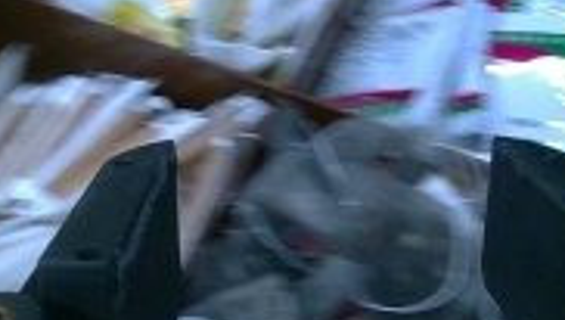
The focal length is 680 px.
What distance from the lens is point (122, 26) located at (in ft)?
0.869

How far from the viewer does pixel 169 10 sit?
27.2 cm

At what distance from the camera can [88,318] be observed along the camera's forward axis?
0.069 metres

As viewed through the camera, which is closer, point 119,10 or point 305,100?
point 305,100

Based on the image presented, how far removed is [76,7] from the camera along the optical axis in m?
0.273

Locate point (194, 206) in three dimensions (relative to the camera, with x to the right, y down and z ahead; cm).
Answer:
(-2.8, 1.5, 21.5)

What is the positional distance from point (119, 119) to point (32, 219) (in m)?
0.048

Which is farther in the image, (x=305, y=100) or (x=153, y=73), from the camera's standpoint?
(x=153, y=73)

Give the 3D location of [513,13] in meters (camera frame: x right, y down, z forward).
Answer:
(0.091, -0.057, 0.264)

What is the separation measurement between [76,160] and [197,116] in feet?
0.150

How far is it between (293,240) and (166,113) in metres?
0.077

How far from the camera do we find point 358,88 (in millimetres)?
264

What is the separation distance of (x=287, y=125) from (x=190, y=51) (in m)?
0.050

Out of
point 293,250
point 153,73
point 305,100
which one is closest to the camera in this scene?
point 293,250

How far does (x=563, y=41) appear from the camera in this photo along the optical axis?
0.826 feet

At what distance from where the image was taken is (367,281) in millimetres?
198

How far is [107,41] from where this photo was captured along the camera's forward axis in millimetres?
258

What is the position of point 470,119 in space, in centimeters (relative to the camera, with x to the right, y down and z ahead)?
(6.6, -1.4, 23.7)

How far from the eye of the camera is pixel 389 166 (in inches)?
8.53

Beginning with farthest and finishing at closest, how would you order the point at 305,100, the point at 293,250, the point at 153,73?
the point at 153,73
the point at 305,100
the point at 293,250

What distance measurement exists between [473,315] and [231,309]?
2.74 inches

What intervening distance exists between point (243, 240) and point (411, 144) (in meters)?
0.063

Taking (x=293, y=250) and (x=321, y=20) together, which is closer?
(x=293, y=250)
